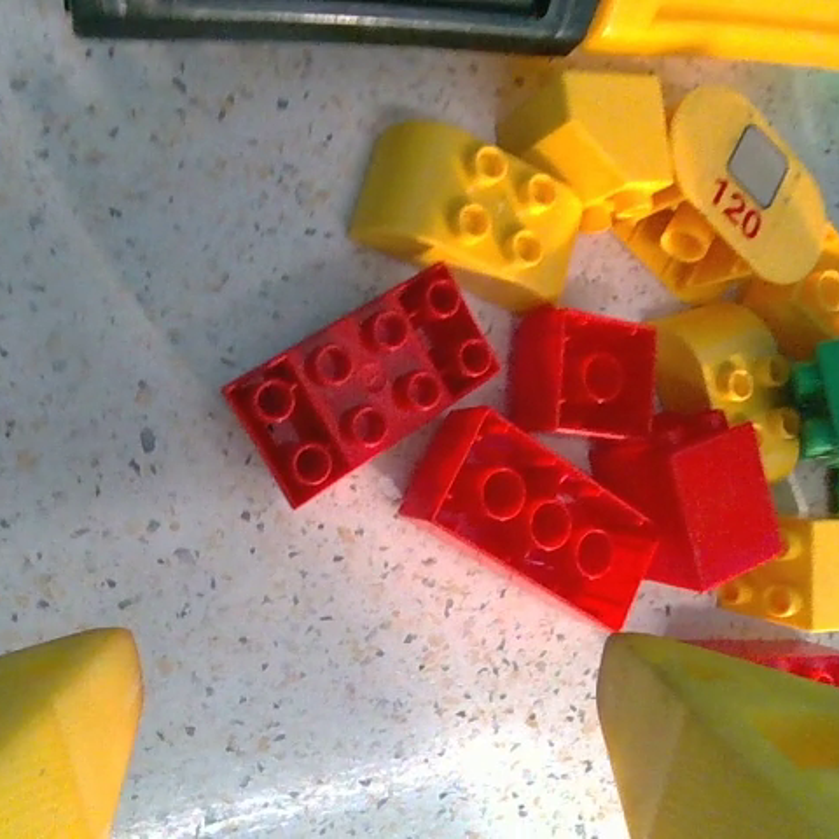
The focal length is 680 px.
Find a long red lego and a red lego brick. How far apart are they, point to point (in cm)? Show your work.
Long red lego: pixel (818, 663), depth ≈ 20.7 cm
Red lego brick: pixel (325, 406), depth ≈ 15.5 cm
Difference across the image ≈ 16.8 cm
Depth difference = 20.7 − 15.5 = 5.2 cm
Total distance = √(difference across the image² + depth difference²) = √(16.8² + 5.2²) = 17.6 cm
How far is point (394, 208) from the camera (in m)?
0.17
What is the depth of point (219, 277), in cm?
16.6
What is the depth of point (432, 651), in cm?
18.2
